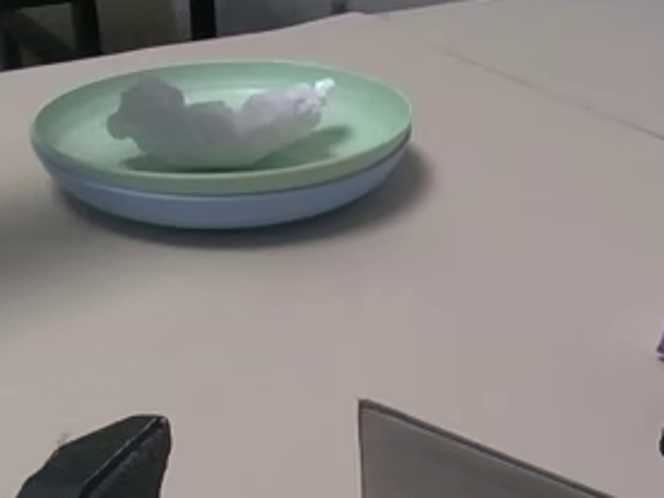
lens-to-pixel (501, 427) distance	31.4 centimetres.
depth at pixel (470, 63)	69.1 centimetres.
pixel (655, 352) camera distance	35.7 centimetres.
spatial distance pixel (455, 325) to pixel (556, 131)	23.6 centimetres.
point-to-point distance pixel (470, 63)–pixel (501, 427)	42.4 centimetres.
